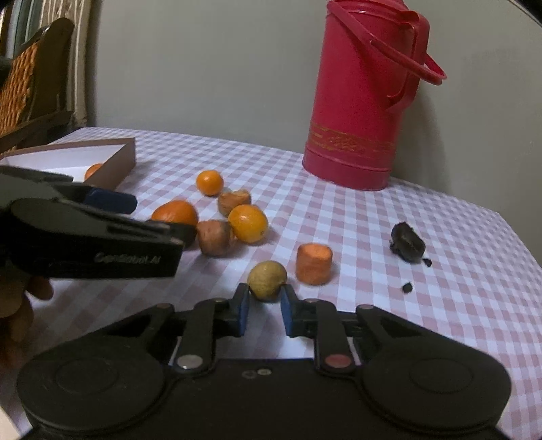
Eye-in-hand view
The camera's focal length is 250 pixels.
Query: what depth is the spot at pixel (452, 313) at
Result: Seen from the camera, the spot at pixel (452, 313) lies at a depth of 168 mm.
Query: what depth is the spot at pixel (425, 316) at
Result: Seen from the camera, the spot at pixel (425, 316) lies at a depth of 166 mm.
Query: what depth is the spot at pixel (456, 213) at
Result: Seen from the camera, the spot at pixel (456, 213) lies at a depth of 348 mm.
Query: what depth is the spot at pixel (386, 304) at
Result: Seen from the camera, the spot at pixel (386, 304) lies at a depth of 177 mm.
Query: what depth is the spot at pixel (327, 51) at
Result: Seen from the camera, the spot at pixel (327, 51) lies at a depth of 301 mm.
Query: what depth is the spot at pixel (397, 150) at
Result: Seen from the camera, the spot at pixel (397, 150) lies at a depth of 440 mm.
